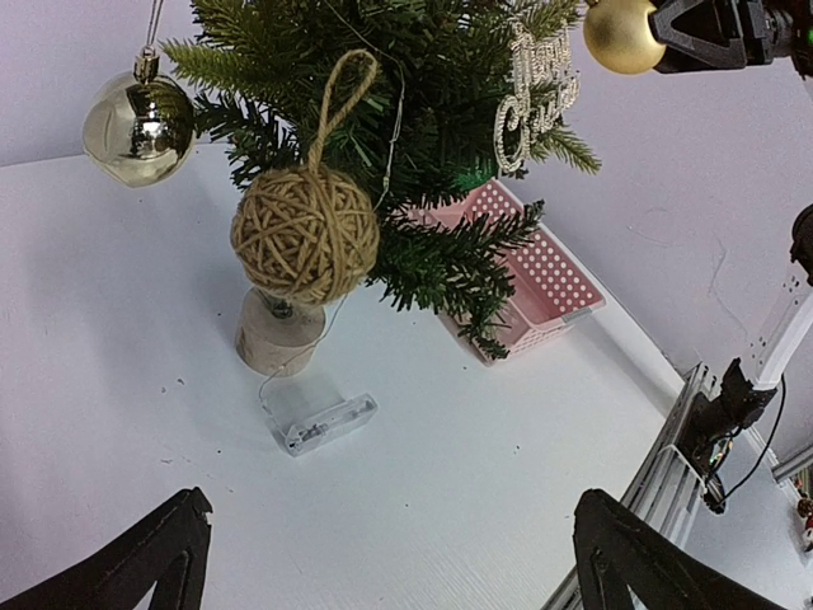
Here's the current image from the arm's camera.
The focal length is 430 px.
<question>In the camera view, does sliding the matte gold ball at (619, 38) toward the shiny silver ball at (140, 123) mean moving it left or right?</question>
<answer>Left.</answer>
<question>If the robot grabbed the matte gold ball at (619, 38) when it meant to grab the twine ball at (302, 228), did it err to the left or right?</question>
<answer>Right.</answer>
<question>Seen from the camera, does reaching the shiny silver ball at (140, 123) from its left put the hand between the twine ball at (302, 228) and the shiny silver ball at (140, 123)?</question>
<answer>No.</answer>
<question>Someone says the twine ball at (302, 228) is nearer to the camera than the matte gold ball at (619, 38). Are they right?</question>
<answer>Yes.</answer>
<question>Which has less clearance from the photo's top edge, the shiny silver ball at (140, 123) or the twine ball at (302, 228)?</question>
<answer>The shiny silver ball.</answer>
<question>First claim: the matte gold ball at (619, 38) is not nearer the camera than the twine ball at (302, 228). Second claim: the twine ball at (302, 228) is not nearer the camera than the matte gold ball at (619, 38). Which is mistaken, the second claim or the first claim?</question>
<answer>The second claim.</answer>
